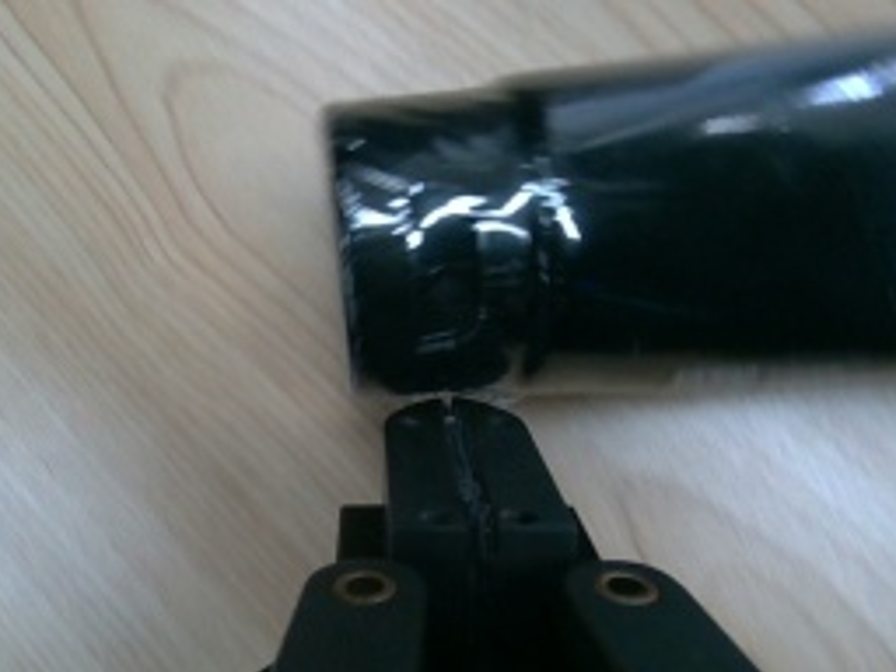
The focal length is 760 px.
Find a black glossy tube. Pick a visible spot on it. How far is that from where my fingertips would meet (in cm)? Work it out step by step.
Where the fingertips would meet: at (443, 463), depth ≈ 11.2 cm
Black glossy tube: at (824, 201), depth ≈ 9.5 cm
Ahead = object depth - fingertip depth = 9.5 - 11.2 = -1.7 cm
Right of the fingertips ≈ 4.7 cm
Down from the fingertips ≈ -3.4 cm
Distance = √(ahead² + right² + down²) = √((-1.7)² + 4.7² + (-3.4)²) = 6.0 cm
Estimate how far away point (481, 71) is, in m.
0.122
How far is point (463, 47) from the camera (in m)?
0.122
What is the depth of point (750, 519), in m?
0.116
